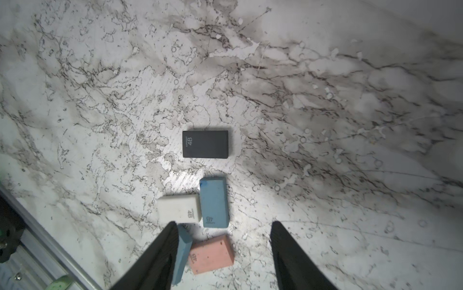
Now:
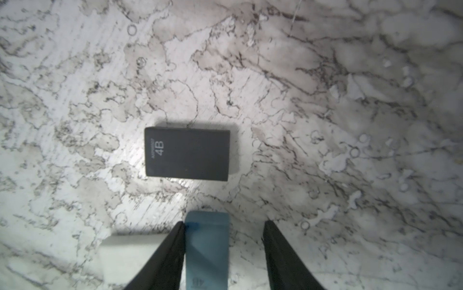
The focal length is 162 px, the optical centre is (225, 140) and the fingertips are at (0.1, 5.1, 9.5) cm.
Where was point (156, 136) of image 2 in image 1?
[188, 135]
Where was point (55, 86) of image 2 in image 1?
[138, 112]
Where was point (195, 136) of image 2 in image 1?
[208, 134]
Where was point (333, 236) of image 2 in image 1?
[296, 195]
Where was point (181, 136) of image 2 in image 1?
[201, 134]
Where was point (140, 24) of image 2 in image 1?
[180, 78]
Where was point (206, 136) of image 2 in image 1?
[214, 133]
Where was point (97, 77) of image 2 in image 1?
[159, 106]
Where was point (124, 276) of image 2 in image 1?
[171, 217]
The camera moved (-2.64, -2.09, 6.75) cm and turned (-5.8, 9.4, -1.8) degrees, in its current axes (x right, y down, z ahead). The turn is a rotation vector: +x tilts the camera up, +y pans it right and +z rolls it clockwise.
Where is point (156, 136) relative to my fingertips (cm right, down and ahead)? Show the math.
Match in image 1: (188, 135)
Lens distortion: small
Without the rotation = (188, 135) rotated by (5.8, -9.4, 1.8) degrees = (159, 116)
Parallax in y = 116 - 136 = -20 px
Pixels from centre = 116 - 140 = -24 px
Depth = (focal length · move down - pixels from centre · move ahead) / parallax = (162 · (-2.09) - (-24) · 6.75) / (-20) = (-338.58 - (-162)) / (-20) = -176.58 / (-20) = 8.8 cm
Right of the camera = (x - centre x) · depth / focal length = (156 - 225) · 8.8 / 162 = -3.7 cm
Down from the camera = (y - centre y) · depth / focal length = (136 - 140) · 8.8 / 162 = -0.2 cm
Offset = (right, down, depth) - fingertips = (-3.7, -0.2, 8.8) - (0.1, 5.1, 9.5) = (-3.8, -5.3, -0.7) cm
Between the fingers? no
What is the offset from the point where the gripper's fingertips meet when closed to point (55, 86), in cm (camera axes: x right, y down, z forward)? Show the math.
Match in image 1: (138, 112)
Lens distortion: small
Without the rotation = (138, 112) rotated by (5.8, -9.4, 1.8) degrees = (98, 87)
Parallax in x = 98 - 55 = 43 px
Pixels from centre = 98 - 225 = -127 px
Depth = (focal length · move right - pixels from centre · move ahead) / parallax = (162 · (-2.64) - (-127) · 6.75) / 43 = (-427.68 - (-857.25)) / 43 = 429.57 / 43 = 10.0 cm
Right of the camera ≈ -10.5 cm
Down from the camera ≈ -3.1 cm
Offset = (right, down, depth) - fingertips = (-10.5, -3.1, 10.0) - (0.1, 5.1, 9.5) = (-10.6, -8.2, 0.5) cm
Between the fingers? no
